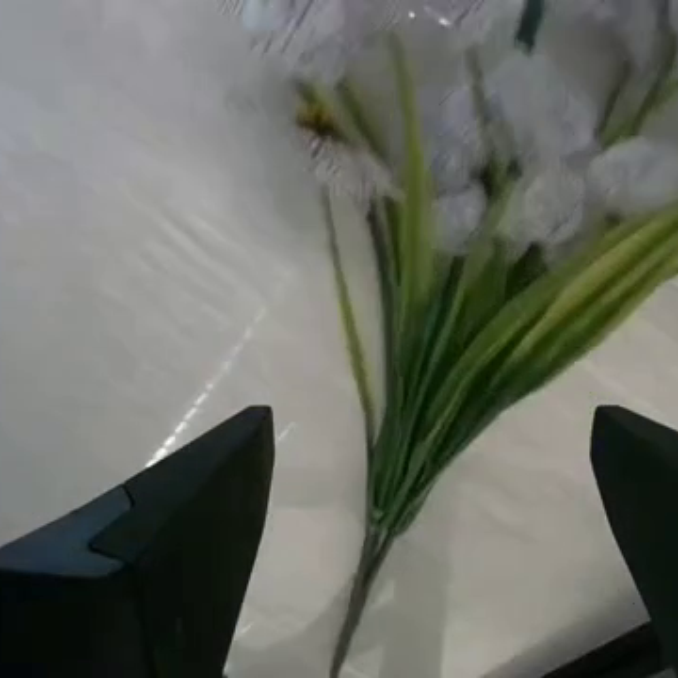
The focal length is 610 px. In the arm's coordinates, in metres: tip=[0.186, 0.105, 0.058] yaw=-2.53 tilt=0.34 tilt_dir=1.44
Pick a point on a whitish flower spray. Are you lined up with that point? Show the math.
Whitish flower spray: pixel (547, 208)
Where the gripper would land: (482, 289)
Error right in the image ≈ 0.012 m
Error up in the image ≈ 0.021 m
Image right, in the arm's axes = (cos(yaw), sin(yaw)) = (cos(-2.53), sin(-2.53)) = (-0.819, -0.574)
Image up, in the arm's axes = (-sin(yaw), cos(yaw)) = (0.574, -0.819)
Move = error right × image right + error up × image up = 0.012 × (-0.819, -0.574) + 0.021 × (0.574, -0.819) = (0.002, -0.024) m
Target = tip + move = (0.186, 0.105) + (0.002, -0.024) = (0.188, 0.081) m
Length of the move = √(0.002² + (-0.024)²) = 0.024 m
Lined up (within 0.02 m)? 0.024 ≥ 0.02, so no
